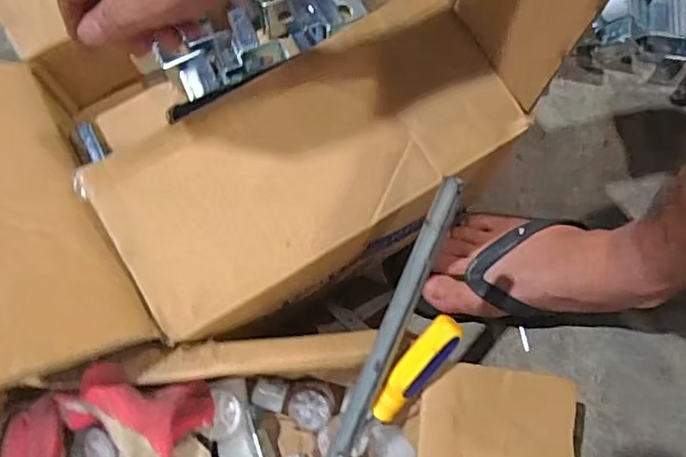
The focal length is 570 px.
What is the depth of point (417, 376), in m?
0.381
